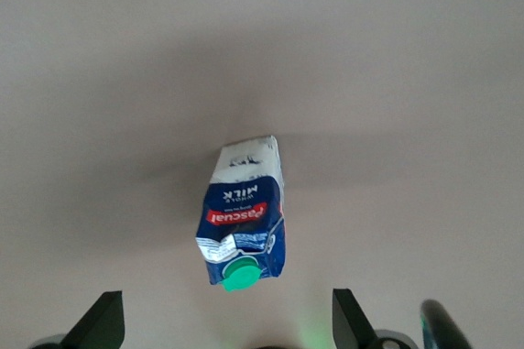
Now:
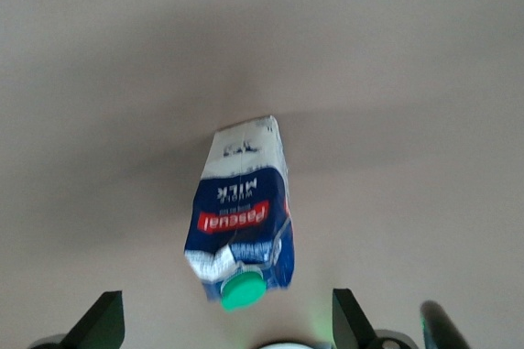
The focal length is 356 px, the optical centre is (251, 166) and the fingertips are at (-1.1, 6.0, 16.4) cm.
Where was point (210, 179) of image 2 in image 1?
[217, 183]
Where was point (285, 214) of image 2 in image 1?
[279, 214]
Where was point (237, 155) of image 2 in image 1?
[241, 165]
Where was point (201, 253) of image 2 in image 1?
[208, 240]
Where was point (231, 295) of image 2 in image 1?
[231, 277]
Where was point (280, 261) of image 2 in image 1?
[273, 253]
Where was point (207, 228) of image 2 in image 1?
[215, 221]
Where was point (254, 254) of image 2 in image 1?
[252, 242]
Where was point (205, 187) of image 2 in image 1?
[213, 190]
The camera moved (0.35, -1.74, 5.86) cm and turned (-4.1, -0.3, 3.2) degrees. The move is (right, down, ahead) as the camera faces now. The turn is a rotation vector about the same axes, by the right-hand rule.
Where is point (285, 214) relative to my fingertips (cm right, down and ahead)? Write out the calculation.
In image 1: (279, 214)
Lens distortion: small
Without the rotation = (279, 214) rotated by (4.1, 0.3, -3.2) degrees = (283, 187)
Disparity in y = 187 − 214 = -27 px
Pixels from centre = 187 − 166 = 21 px
Depth = (focal length × move down − pixels from centre × move ahead) ÷ disparity = (356 × (-1.74) − 21 × 5.86) ÷ (-27) = (-619.44 − 123.06) ÷ (-27) = -742.5 ÷ (-27) = 27.5 cm
Right of the camera = (x − centre x) × depth ÷ focal length = (285 − 251) × 27.5 ÷ 356 = 2.6 cm
Down from the camera = (y − centre y) × depth ÷ focal length = (214 − 166) × 27.5 ÷ 356 = 3.7 cm
From the fingertips = (right, down, depth) − fingertips = (2.6, 3.7, 27.5) − (-1.1, 6.0, 16.4) = (3.7, -2.3, 11.1) cm
Between the fingers? no
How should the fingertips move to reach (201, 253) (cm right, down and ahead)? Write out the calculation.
In image 1: (208, 240)
Lens distortion: small
Without the rotation = (208, 240) rotated by (4.1, 0.3, -3.2) degrees = (214, 216)
Disparity in y = 216 − 253 = -37 px
Pixels from centre = 216 − 166 = 50 px
Depth = (focal length × move down − pixels from centre × move ahead) ÷ disparity = (356 × (-1.74) − 50 × 5.86) ÷ (-37) = (-619.44 − 293) ÷ (-37) = -912.44 ÷ (-37) = 24.7 cm
Right of the camera = (x − centre x) × depth ÷ focal length = (201 − 251) × 24.7 ÷ 356 = -3.5 cm
Down from the camera = (y − centre y) × depth ÷ focal length = (253 − 166) × 24.7 ÷ 356 = 6.0 cm
From the fingertips = (right, down, depth) − fingertips = (-3.5, 6.0, 24.7) − (-1.1, 6.0, 16.4) = (-2.4, 0.0, 8.3) cm
Between the fingers? no
